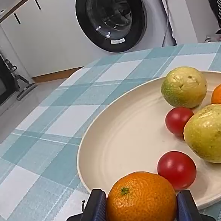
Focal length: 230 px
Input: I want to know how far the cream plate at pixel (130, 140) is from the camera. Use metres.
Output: 0.257
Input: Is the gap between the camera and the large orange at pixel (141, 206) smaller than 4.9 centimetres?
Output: no
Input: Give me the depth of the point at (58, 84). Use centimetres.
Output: 210.4
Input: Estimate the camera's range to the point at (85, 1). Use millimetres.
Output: 1292
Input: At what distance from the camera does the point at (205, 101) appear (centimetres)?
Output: 25.0
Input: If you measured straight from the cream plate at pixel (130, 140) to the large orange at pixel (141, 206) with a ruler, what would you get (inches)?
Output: 6.1
